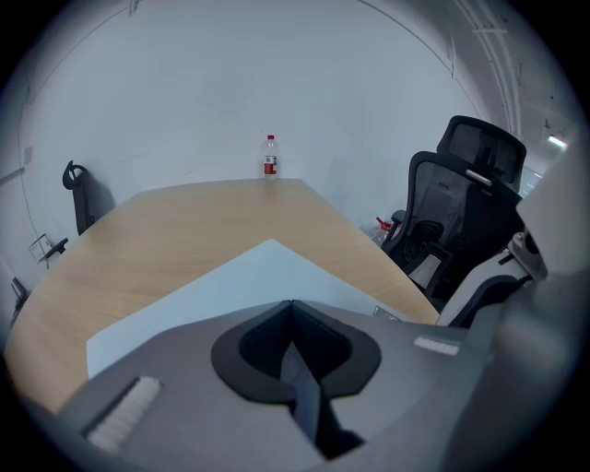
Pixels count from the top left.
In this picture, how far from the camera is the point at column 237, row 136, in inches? The camera sees the point at column 237, row 136 at a depth of 23.6 in.
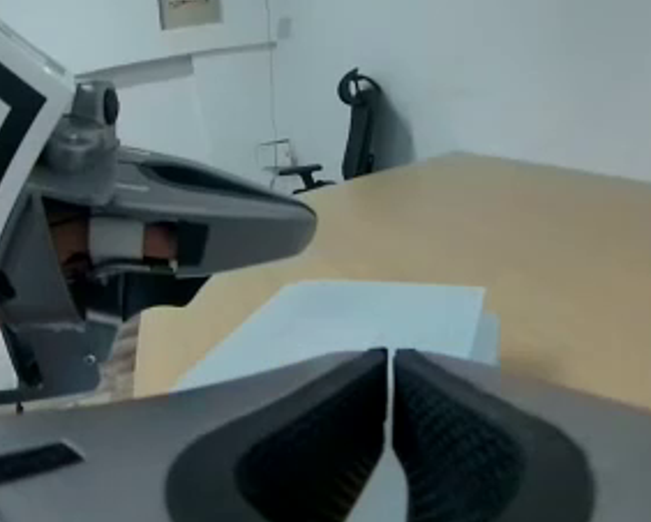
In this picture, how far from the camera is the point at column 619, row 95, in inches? The camera sees the point at column 619, row 95 at a depth of 22.2 in.
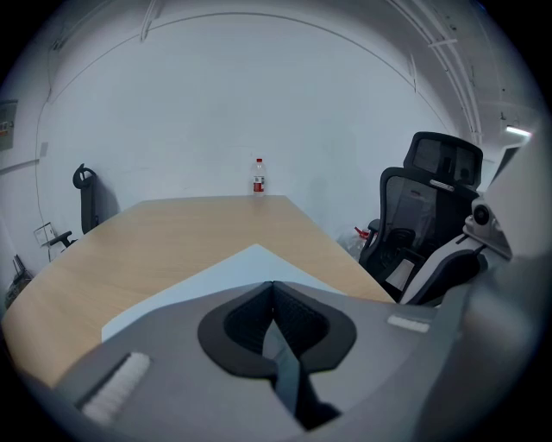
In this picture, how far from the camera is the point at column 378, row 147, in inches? The camera sees the point at column 378, row 147 at a depth of 33.5 in.
